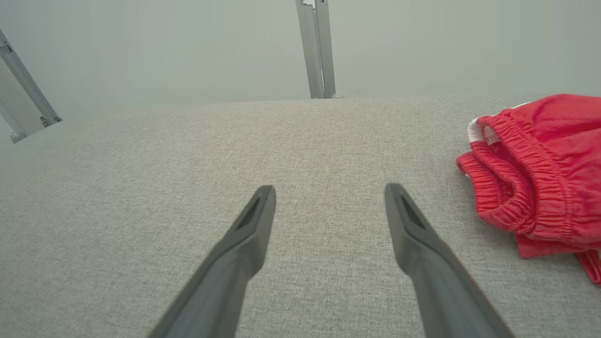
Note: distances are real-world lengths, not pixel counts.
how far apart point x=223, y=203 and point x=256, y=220 It comes to 17.8 cm.
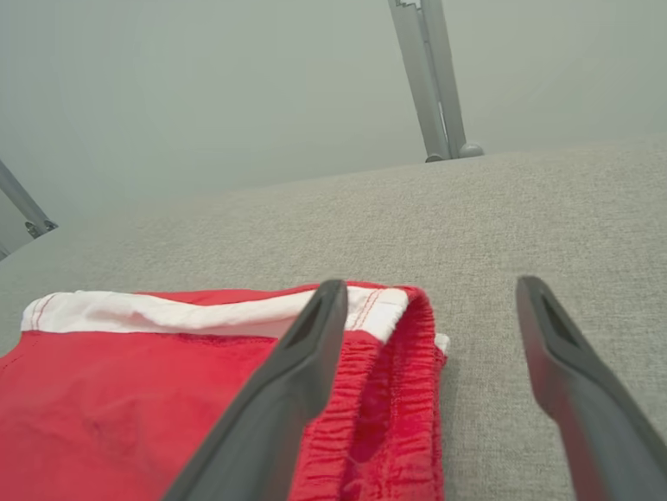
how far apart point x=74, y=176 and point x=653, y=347 It comes to 116.0 cm.
